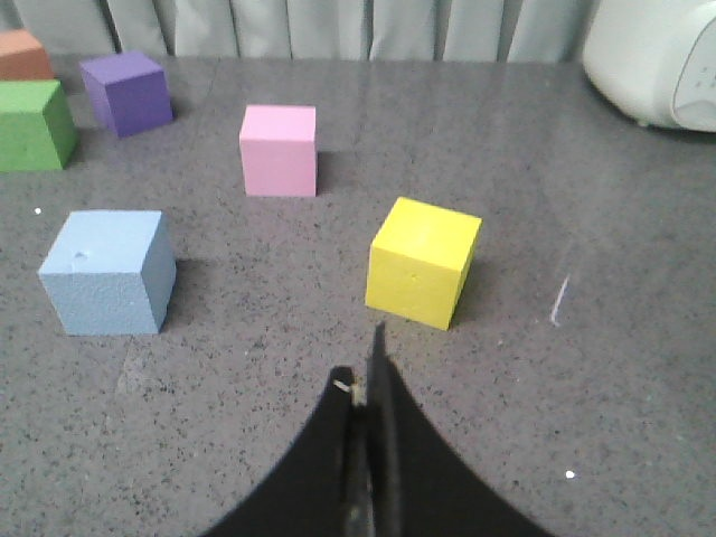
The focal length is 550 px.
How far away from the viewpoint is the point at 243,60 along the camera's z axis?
27.99 inches

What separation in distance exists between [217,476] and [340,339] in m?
0.116

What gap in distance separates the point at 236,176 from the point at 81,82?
27.3 centimetres

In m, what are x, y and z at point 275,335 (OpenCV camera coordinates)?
(-0.054, 0.054, 0.376)

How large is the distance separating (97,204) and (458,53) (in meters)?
0.494

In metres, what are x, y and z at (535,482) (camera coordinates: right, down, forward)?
(0.100, 0.125, 0.306)

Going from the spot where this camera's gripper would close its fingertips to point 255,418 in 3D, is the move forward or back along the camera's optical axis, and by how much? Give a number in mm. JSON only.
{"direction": "forward", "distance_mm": 212}

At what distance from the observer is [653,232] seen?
47.7 cm

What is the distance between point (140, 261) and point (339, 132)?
0.986 feet

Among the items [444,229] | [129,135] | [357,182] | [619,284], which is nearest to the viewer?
[444,229]

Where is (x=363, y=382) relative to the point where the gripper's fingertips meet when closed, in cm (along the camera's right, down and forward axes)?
(-0.1, -0.5, 0.2)

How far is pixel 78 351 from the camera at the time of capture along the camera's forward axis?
36.0 cm

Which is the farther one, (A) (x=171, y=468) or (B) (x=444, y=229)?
(B) (x=444, y=229)

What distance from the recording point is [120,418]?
0.326m

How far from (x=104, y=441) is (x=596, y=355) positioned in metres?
0.313

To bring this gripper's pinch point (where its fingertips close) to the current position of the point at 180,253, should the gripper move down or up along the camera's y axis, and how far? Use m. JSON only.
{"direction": "up", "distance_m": 0.034}

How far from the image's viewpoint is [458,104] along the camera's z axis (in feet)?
2.105

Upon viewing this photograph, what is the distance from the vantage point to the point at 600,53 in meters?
0.626

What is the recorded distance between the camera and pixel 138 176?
1.663 feet

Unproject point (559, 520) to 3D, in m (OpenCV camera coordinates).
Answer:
(0.108, 0.139, 0.292)

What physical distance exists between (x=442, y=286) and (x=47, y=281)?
0.799 ft

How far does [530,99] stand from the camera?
660 millimetres

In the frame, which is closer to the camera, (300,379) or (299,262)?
(300,379)

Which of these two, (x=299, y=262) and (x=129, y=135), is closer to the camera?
(x=299, y=262)

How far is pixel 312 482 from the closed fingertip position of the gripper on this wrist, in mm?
45

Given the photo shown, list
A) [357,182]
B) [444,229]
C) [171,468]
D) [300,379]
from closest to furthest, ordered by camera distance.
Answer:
[171,468], [300,379], [444,229], [357,182]

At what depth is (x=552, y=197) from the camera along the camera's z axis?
1.672 feet
